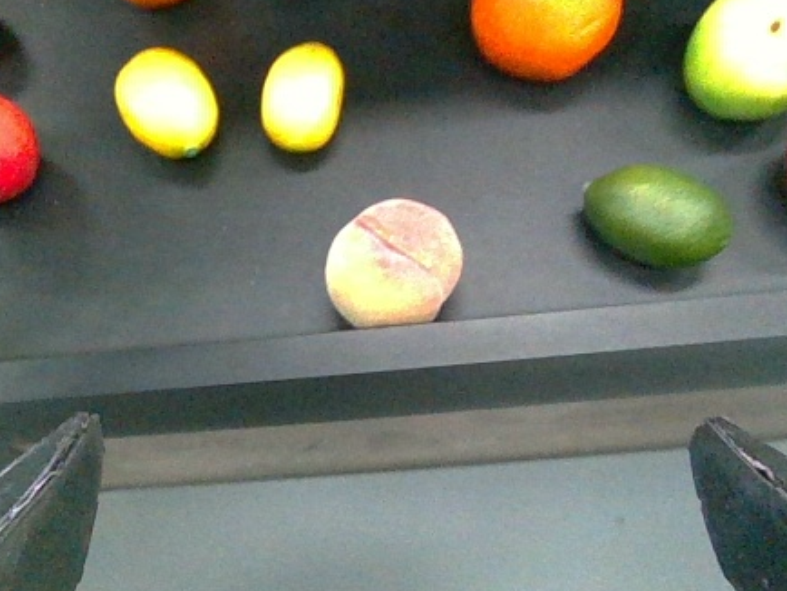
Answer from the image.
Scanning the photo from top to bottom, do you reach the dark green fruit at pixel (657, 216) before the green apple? No.
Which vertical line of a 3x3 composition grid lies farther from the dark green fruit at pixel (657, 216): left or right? Left.
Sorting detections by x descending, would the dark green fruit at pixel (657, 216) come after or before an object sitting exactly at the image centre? Before.
